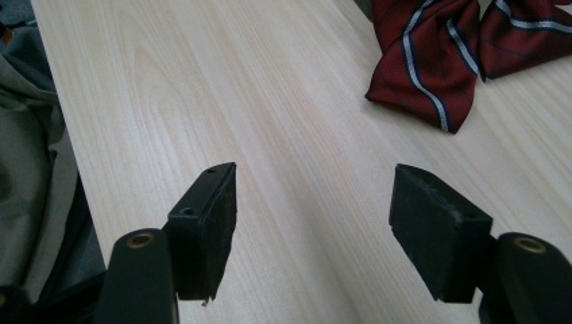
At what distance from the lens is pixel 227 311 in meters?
0.168

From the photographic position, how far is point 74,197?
257 millimetres

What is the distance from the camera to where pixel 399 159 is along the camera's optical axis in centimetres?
18.2

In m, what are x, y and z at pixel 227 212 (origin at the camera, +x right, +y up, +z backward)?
(-0.018, -0.016, -0.093)

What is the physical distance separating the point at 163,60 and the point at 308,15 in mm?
113

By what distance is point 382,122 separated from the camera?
0.189 metres

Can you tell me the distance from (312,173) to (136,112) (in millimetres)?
133

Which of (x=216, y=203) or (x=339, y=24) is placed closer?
(x=216, y=203)

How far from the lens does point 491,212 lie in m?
0.168

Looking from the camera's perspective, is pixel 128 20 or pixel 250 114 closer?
pixel 250 114

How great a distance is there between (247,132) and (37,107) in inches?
9.96

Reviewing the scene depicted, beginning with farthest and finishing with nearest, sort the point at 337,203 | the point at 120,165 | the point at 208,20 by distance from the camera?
the point at 208,20, the point at 120,165, the point at 337,203

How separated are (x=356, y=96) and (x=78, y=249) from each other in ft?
0.886

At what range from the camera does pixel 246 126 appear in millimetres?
198

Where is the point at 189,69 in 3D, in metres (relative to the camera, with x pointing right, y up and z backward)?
(-0.070, 0.069, -0.215)

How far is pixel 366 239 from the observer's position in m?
0.171

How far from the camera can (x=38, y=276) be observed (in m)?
0.245

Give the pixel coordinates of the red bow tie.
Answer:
[431,61]
